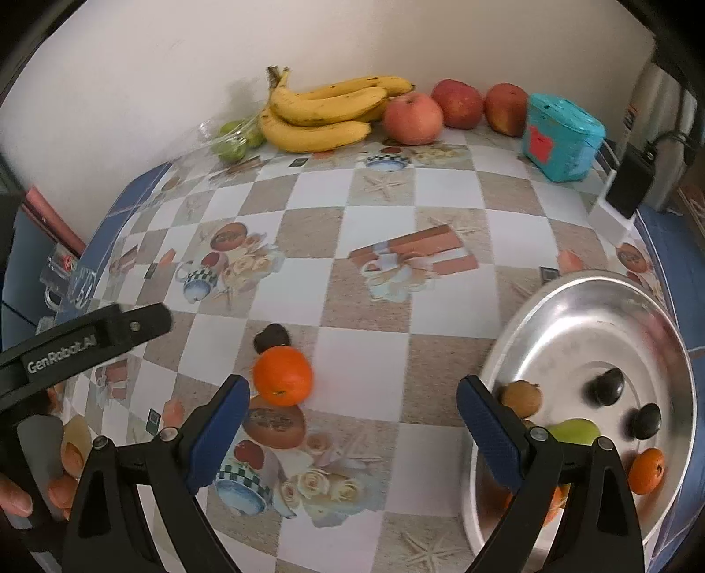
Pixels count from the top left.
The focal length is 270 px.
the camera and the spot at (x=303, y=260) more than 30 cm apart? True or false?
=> False.
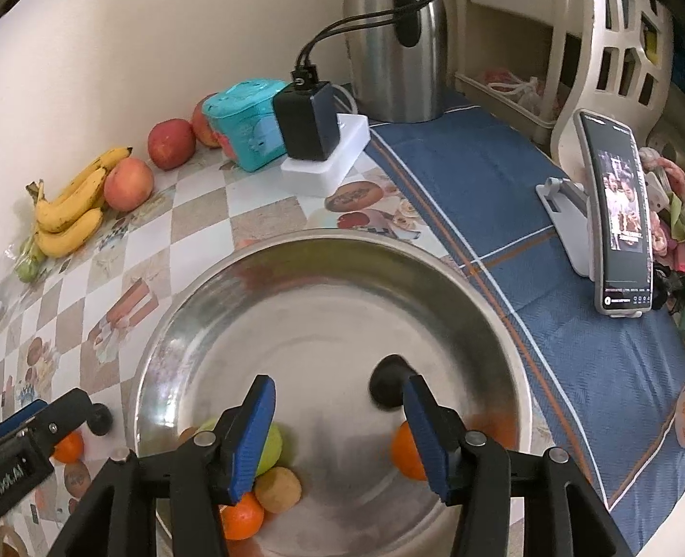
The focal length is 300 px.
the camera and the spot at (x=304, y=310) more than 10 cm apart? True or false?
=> True.
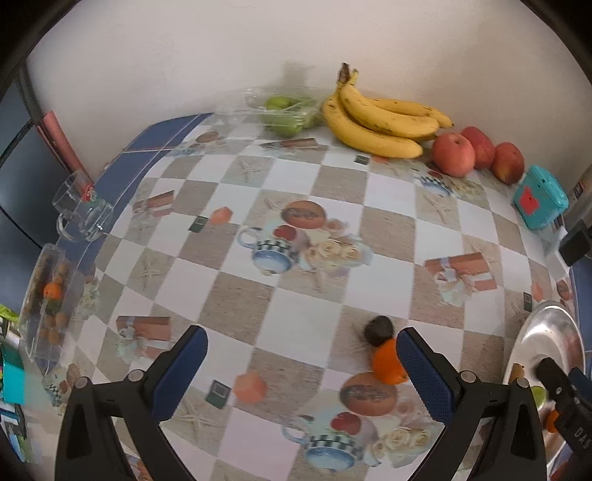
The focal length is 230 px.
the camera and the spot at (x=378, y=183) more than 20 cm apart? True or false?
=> True.
